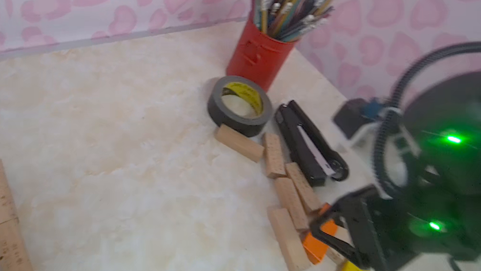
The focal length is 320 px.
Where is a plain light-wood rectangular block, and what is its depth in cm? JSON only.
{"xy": [274, 170], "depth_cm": 47.5}
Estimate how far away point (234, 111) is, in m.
0.548
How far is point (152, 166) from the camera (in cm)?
43.7
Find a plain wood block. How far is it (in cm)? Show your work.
Position in the image: (230, 138)
Endpoints: (217, 130), (262, 156)
Span in the image = √((262 − 217)² + (156 − 130)²) = 52 px
Real span ≈ 7.8 cm
Distance from the camera = focal length × real span ÷ span in the image = 320 × 7.8 ÷ 52 = 48.0 cm
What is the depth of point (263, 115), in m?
0.515
